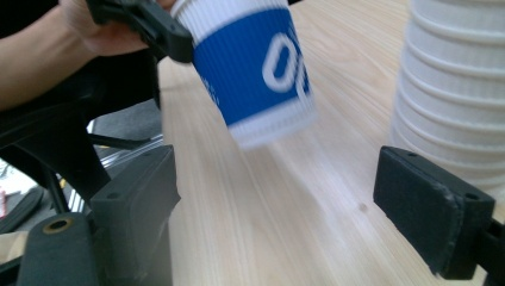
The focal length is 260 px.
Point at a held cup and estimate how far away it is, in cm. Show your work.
Position in the image: (253, 66)
Opposite edges: (203, 81), (297, 40)
Apparent span = √((297 - 203)² + (81 - 40)²) = 103 px
Actual span ≈ 6.1 cm
Distance = focal length · actual span / apparent span = 260 · 6.1 / 103 = 15.4 cm
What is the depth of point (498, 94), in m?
0.111
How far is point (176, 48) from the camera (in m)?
0.149
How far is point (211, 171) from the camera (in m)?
0.256
